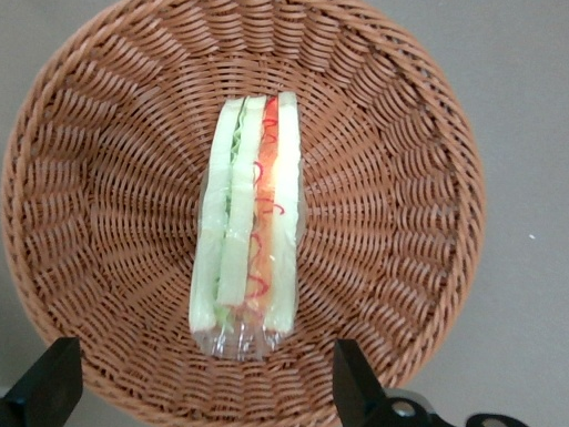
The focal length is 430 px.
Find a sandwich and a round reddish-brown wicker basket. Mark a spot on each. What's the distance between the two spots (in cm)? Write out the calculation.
Sandwich: pixel (250, 230), depth ~ 20.9 cm
Round reddish-brown wicker basket: pixel (107, 158), depth ~ 30.0 cm
Difference in the image plane ~ 10.8 cm
Depth difference = 30.0 - 20.9 = 9.1 cm
Distance = sqrt(difference in the image plane**2 + depth difference**2) = sqrt(10.8**2 + 9.1**2) = 14.1 cm
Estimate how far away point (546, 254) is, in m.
0.308
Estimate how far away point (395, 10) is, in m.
0.283
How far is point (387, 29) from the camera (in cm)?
23.6
